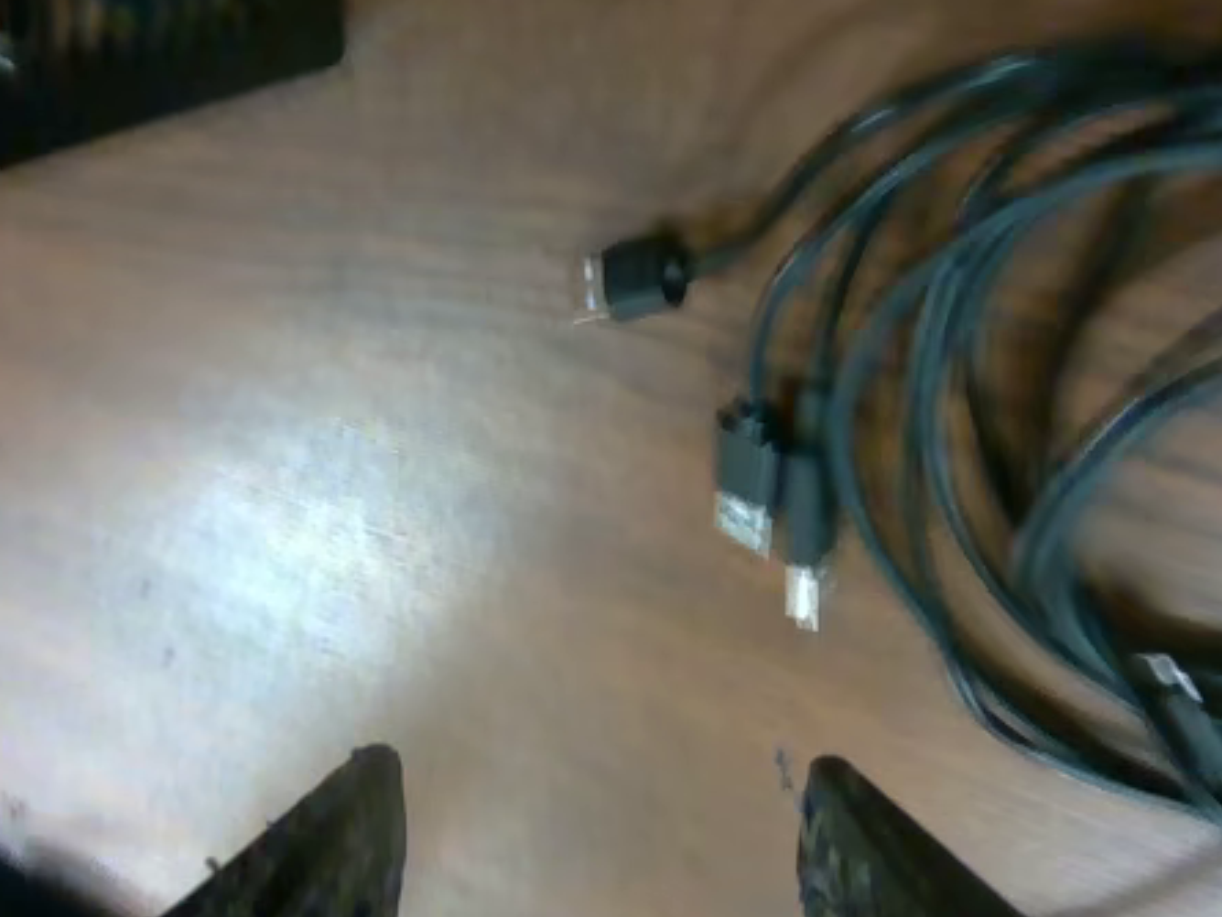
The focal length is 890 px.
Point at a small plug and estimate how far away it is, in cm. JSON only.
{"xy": [638, 270], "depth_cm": 17.8}
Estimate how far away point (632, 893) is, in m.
0.245
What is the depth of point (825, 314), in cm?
17.1
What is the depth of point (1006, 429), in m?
0.163
